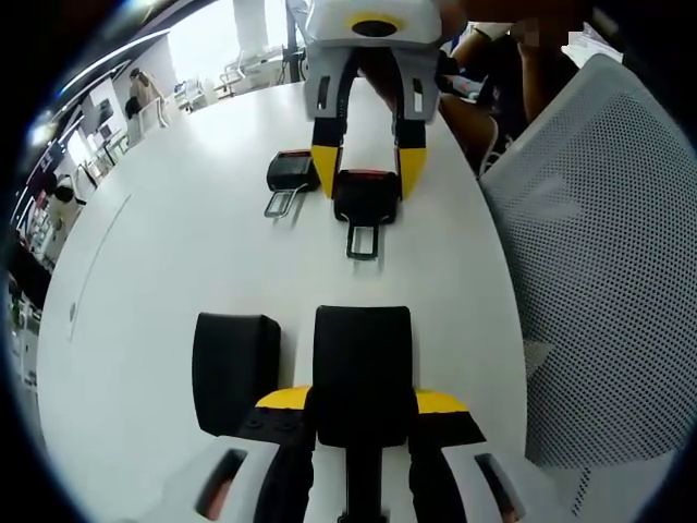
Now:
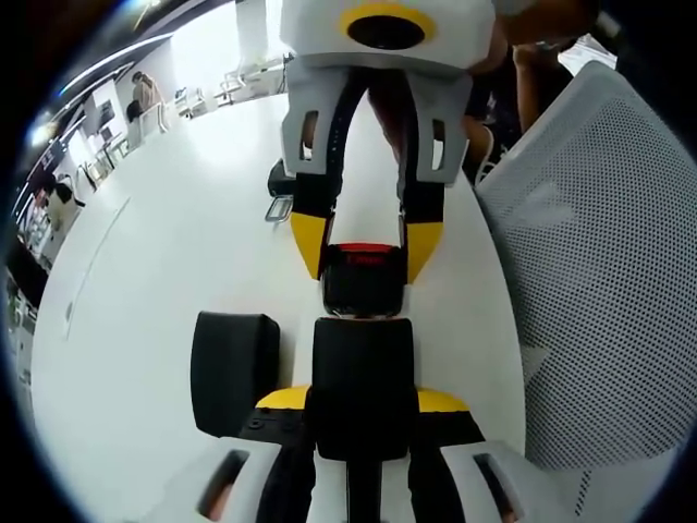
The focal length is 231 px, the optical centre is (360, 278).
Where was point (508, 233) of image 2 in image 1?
[512, 227]
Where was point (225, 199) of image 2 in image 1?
[225, 195]
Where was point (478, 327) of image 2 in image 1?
[481, 324]
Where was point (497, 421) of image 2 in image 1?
[497, 420]
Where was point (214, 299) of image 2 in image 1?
[214, 300]
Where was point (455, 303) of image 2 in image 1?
[458, 300]
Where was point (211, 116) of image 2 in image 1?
[211, 108]
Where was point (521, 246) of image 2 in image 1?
[526, 241]
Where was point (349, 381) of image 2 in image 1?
[348, 383]
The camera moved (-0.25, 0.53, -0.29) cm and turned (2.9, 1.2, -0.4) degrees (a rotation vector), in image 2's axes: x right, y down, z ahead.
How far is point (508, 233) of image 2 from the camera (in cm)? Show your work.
Match in image 1: (512, 227)
Lens distortion: too large to triangulate
Estimated depth ~ 19.0 cm
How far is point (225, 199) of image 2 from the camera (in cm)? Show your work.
Match in image 1: (225, 195)
Lens distortion: too large to triangulate
Estimated depth ~ 20.0 cm
